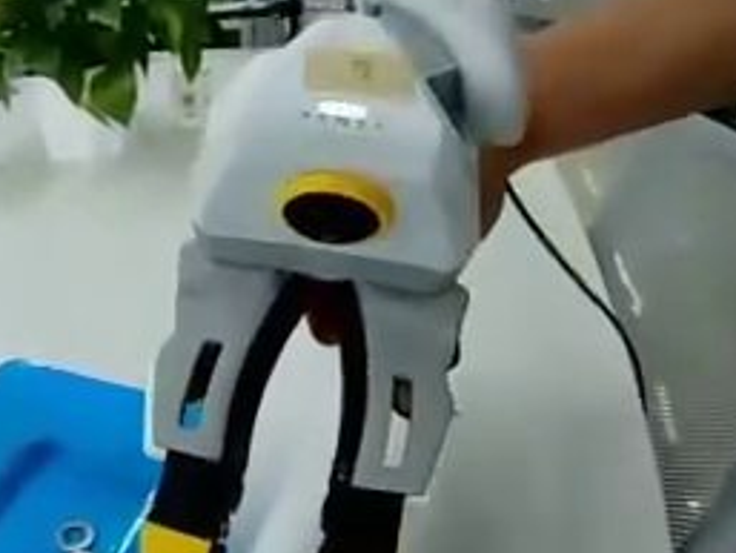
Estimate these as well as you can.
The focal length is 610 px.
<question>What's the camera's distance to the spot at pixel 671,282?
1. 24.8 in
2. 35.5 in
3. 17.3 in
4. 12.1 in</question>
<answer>3</answer>
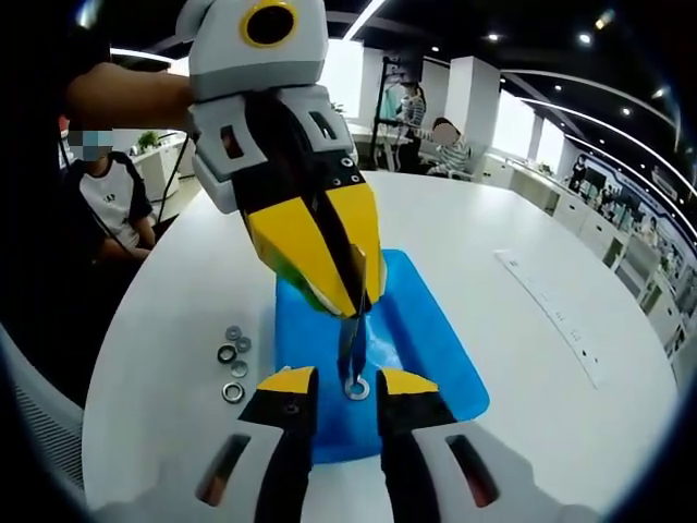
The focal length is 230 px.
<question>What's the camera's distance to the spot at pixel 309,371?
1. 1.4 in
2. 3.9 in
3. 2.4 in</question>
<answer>2</answer>
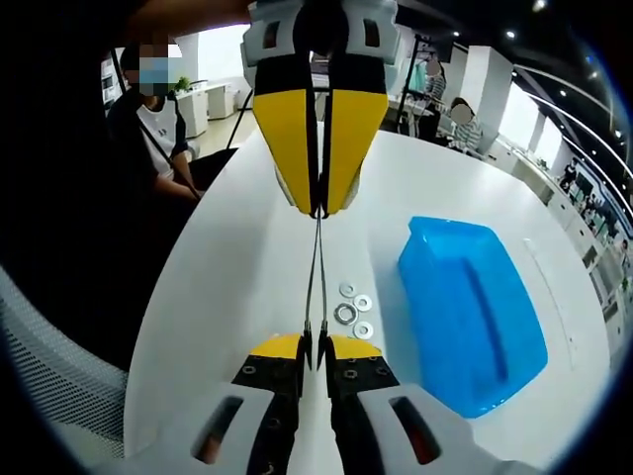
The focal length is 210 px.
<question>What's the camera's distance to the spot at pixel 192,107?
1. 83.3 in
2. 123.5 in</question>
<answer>1</answer>
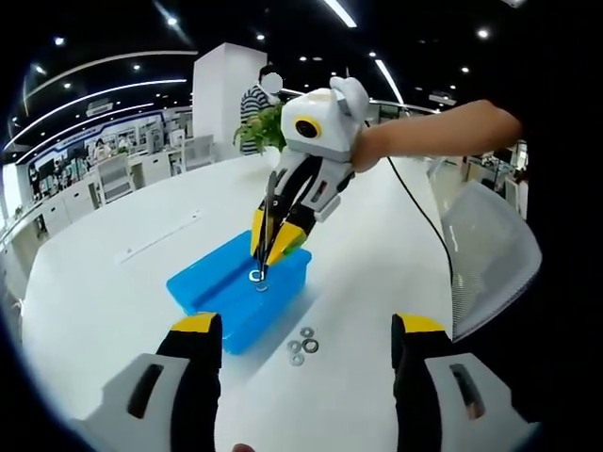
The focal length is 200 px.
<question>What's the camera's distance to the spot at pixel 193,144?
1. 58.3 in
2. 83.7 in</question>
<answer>2</answer>
